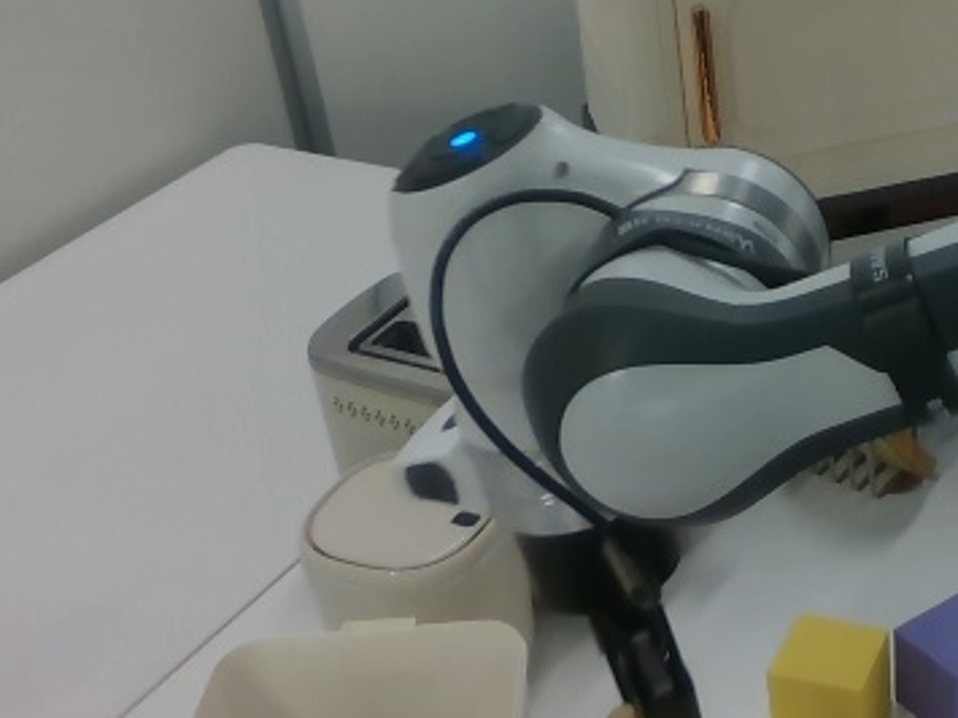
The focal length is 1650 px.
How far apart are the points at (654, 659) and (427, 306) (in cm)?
20.4
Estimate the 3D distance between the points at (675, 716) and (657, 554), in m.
0.078
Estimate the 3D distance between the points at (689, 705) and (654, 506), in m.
0.198
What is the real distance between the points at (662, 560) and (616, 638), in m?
0.043
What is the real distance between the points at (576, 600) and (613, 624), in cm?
2.2
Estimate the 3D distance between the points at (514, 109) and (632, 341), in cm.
14.8
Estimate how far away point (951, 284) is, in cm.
54.7
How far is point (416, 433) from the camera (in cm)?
77.6
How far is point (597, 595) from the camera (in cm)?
74.7
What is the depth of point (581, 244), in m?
0.666
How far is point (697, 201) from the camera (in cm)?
63.7
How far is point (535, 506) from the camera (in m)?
0.715
